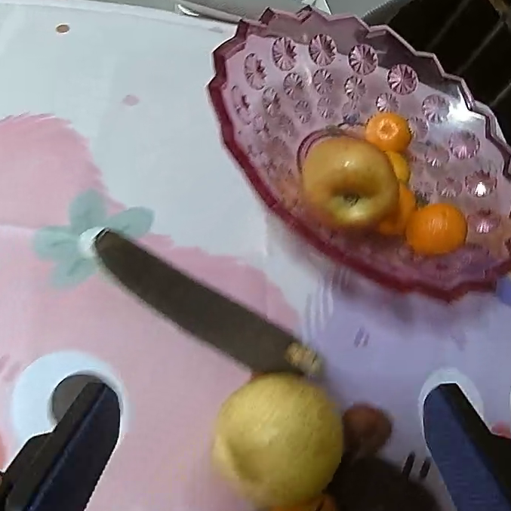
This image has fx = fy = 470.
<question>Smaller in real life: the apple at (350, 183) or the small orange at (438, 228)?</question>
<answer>The small orange</answer>
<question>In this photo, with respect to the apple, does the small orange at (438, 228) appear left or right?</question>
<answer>Right</answer>
